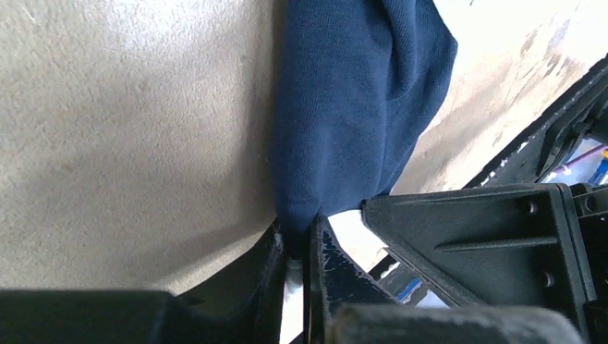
Depth of pixel (191, 226) from the viewer in centimeters? Number only.
=> 12.6
What's nearer the camera in this picture, pixel (481, 67) or pixel (36, 139)?
=> pixel (36, 139)
Pixel (123, 138) — depth in centimeters? Number only.
=> 9.4
Is pixel (171, 215) at a shallower depth than pixel (385, 189)?
=> Yes.
Find the distance between pixel (300, 167) and the camera. (in centimeters) Number only.
=> 12.7
Tell me the distance between pixel (171, 215) and pixel (36, 139). (in centimeters) Number only.
=> 4.3
